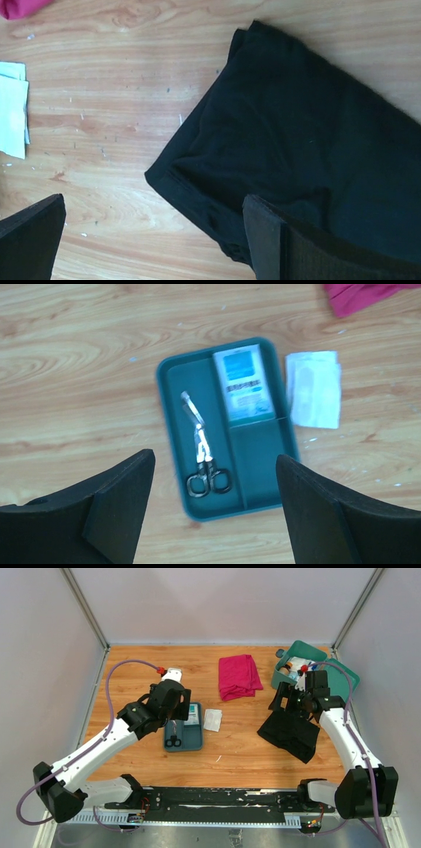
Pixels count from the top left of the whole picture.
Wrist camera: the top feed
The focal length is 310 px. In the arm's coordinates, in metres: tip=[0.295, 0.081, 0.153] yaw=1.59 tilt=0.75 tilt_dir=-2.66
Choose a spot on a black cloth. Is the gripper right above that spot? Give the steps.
Black cloth: pixel (333, 161)
Spot straight below the gripper: (209, 159)
Gap right in the picture ≈ 0.085 m
Gap up in the picture ≈ 0.005 m
Picture right, in the arm's axes = (cos(yaw), sin(yaw)) = (cos(1.59), sin(1.59)) = (-0.019, 1.000)
Picture up, in the arm's axes = (-sin(yaw), cos(yaw)) = (-1.000, -0.019)
Move = gap right × picture right + gap up × picture up = 0.085 × (-0.019, 1.000) + 0.005 × (-1.000, -0.019) = (-0.007, 0.085) m
Target = tip + move = (0.295, 0.081) + (-0.007, 0.085) = (0.288, 0.166) m
Distance to move = √((-0.007)² + 0.085²) = 0.085 m
Lined up (within 0.02 m)? 0.085 ≥ 0.02, so no
